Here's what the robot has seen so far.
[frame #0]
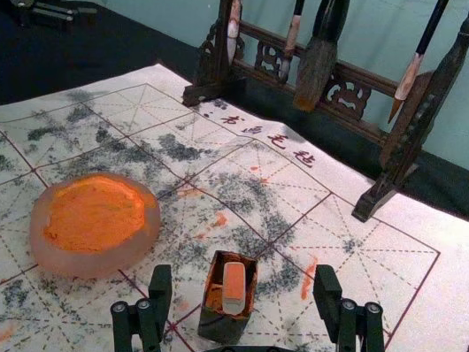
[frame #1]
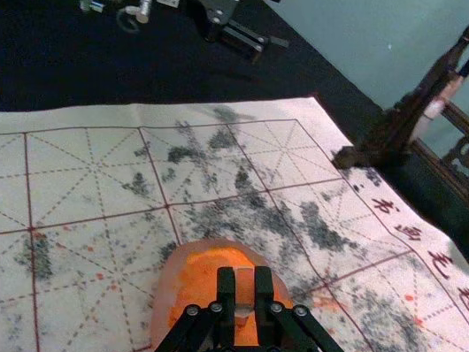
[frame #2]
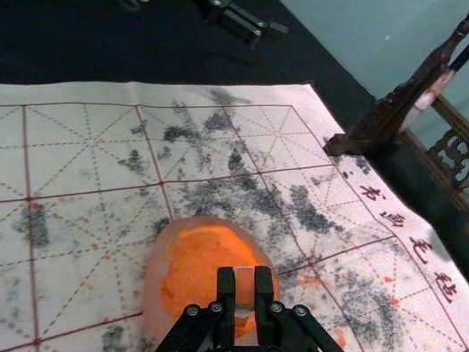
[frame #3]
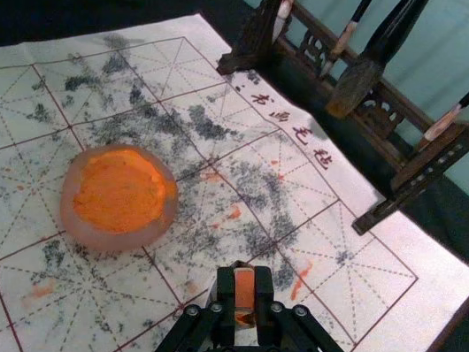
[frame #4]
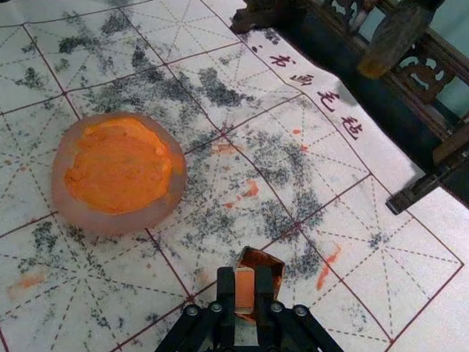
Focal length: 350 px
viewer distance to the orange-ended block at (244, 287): 152 millimetres
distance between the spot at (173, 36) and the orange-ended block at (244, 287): 294 millimetres
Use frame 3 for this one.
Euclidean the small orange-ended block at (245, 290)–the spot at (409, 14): 251 millimetres
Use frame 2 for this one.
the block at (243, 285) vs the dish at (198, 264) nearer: the block
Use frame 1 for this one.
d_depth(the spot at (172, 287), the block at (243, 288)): 71 millimetres
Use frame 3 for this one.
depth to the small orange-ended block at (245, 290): 151 millimetres
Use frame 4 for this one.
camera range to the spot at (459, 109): 372 millimetres
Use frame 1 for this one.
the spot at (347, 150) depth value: 372 millimetres
